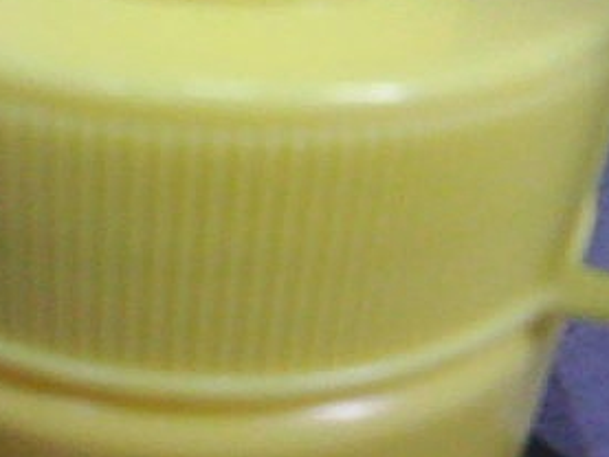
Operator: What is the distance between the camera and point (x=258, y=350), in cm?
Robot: I'd estimate 6.3 centimeters.
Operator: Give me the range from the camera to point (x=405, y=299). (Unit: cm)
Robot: Maybe 6.7 centimeters.
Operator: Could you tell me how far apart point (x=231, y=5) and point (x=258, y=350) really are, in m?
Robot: About 0.020 meters.
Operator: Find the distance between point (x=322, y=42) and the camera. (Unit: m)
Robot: I'd estimate 0.060 meters.
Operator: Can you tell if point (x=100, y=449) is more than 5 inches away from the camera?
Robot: no
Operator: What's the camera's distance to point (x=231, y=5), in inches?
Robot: 2.4 inches from the camera.
